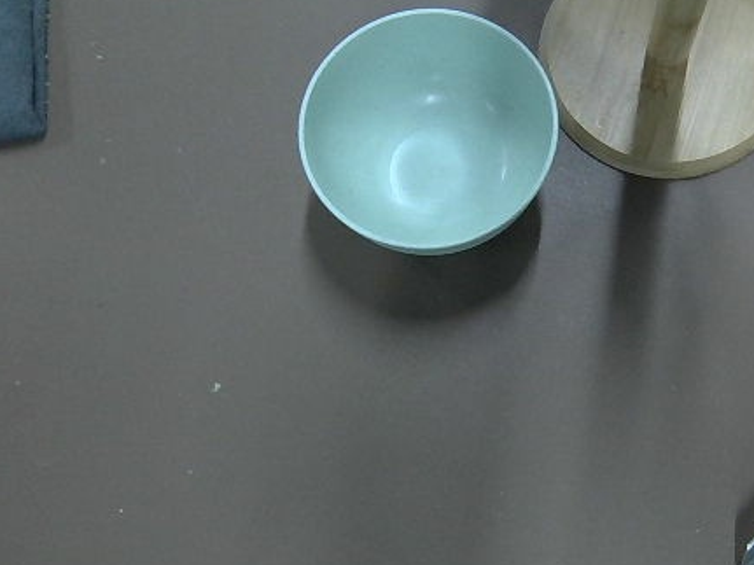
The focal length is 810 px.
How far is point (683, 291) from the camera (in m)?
0.453
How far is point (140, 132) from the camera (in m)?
0.483
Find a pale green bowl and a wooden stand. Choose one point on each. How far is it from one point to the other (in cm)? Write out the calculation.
Pale green bowl: at (429, 109), depth ~ 46.3 cm
Wooden stand: at (667, 55), depth ~ 45.2 cm
Gap in the image plane ~ 13.6 cm
Depth gap = 46.3 - 45.2 = 1.1 cm
Distance = sqrt(gap in the image plane**2 + depth gap**2) = sqrt(13.6**2 + 1.1**2) = 13.6 cm
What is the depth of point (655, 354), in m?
0.447
